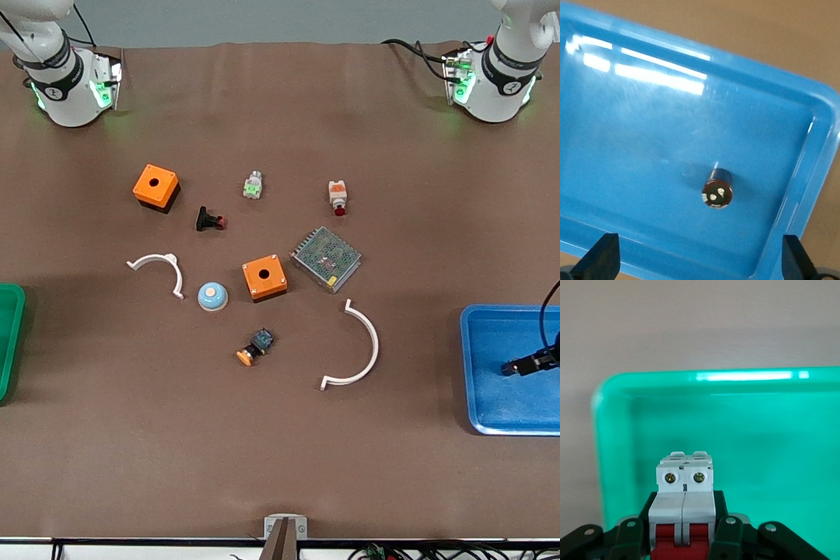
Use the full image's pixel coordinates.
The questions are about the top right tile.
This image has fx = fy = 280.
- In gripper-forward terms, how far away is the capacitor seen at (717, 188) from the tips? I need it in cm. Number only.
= 10.3
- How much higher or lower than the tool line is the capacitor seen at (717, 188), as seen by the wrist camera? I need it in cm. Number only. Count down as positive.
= -1.1
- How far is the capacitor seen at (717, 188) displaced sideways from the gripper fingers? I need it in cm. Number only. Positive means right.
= 1.0
